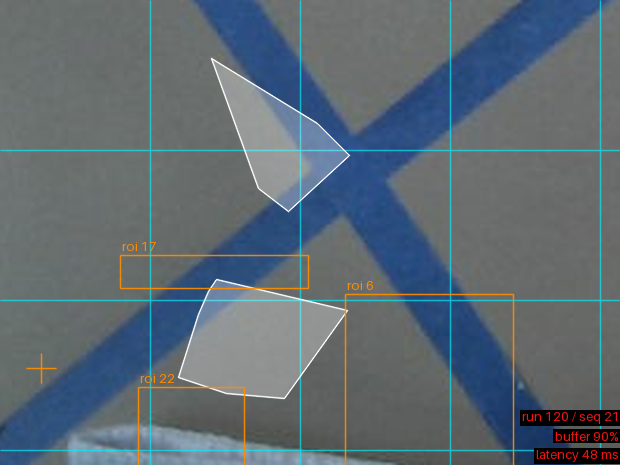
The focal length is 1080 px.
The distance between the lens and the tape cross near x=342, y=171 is 196 mm.
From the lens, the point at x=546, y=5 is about 179 mm away.
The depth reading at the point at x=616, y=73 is 175 mm.
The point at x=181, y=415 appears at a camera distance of 212 mm.
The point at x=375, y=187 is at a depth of 194 mm.
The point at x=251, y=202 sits 205 mm from the camera.
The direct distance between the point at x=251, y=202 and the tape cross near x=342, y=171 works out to 19 mm.
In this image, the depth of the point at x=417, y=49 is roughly 189 mm.
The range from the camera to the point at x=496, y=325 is 185 mm.
